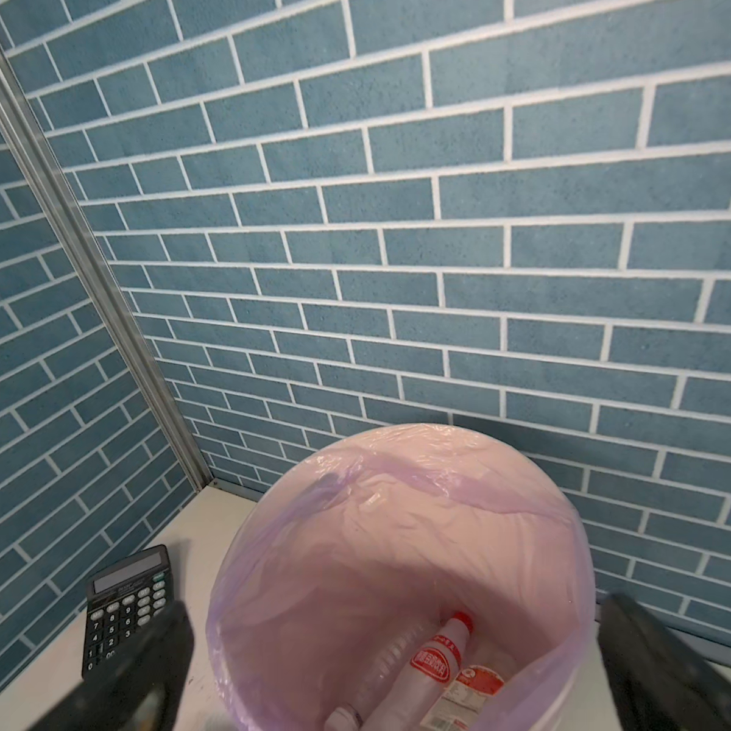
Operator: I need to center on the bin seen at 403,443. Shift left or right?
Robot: right
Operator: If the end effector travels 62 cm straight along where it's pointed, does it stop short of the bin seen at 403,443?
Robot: no
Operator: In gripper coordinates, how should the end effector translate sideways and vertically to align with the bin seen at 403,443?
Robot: right by 1.7 cm, down by 15.2 cm
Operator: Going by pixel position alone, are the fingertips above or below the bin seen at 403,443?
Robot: below
